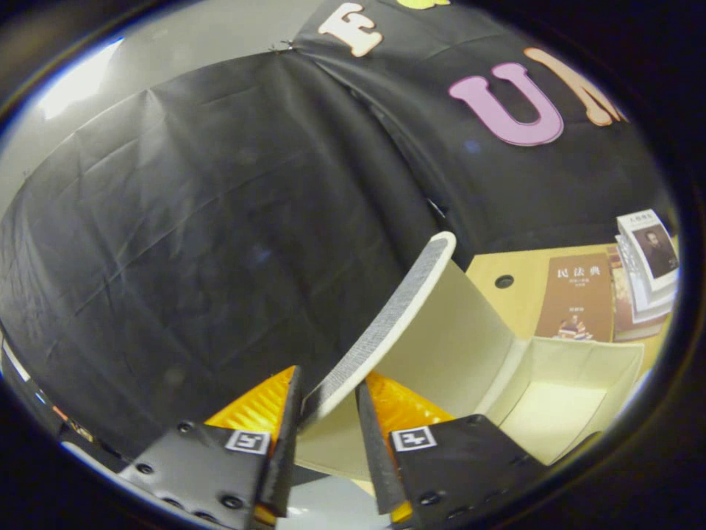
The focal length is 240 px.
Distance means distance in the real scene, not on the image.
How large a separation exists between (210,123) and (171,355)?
32.80 inches

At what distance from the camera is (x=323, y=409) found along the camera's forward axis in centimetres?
10.5

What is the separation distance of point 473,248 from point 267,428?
1.014 meters

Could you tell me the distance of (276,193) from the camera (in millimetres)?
651

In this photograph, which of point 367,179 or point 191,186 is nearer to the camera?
point 191,186

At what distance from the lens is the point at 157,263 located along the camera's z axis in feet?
1.566

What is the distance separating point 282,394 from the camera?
4.10 inches

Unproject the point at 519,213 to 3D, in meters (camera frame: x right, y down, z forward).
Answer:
(0.608, -0.220, 0.705)

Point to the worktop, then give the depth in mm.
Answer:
[518,298], 514 mm

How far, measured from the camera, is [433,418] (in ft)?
0.259

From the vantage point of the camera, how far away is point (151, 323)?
1.475 ft

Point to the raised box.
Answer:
(562,397)

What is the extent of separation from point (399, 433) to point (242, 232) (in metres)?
0.639

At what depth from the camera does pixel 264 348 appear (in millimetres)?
575

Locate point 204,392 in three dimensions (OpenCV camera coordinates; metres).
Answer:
(-0.399, 0.400, 0.478)

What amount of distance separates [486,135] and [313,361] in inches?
39.71

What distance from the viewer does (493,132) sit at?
59.4 centimetres

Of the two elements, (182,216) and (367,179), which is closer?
(182,216)
